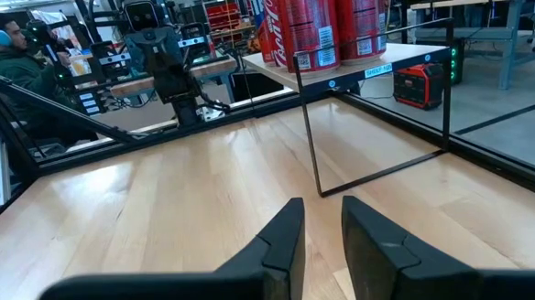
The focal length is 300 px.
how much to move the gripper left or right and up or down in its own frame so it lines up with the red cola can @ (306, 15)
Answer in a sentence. To center the red cola can @ (306, 15) on the tool axis, the gripper moves 0.2 inches right and 3.7 inches up.
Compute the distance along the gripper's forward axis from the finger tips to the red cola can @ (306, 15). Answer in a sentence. Along the gripper's pointing direction, the red cola can @ (306, 15) lies ahead of the fingertips by 9.8 inches.
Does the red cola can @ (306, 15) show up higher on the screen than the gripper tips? Yes.
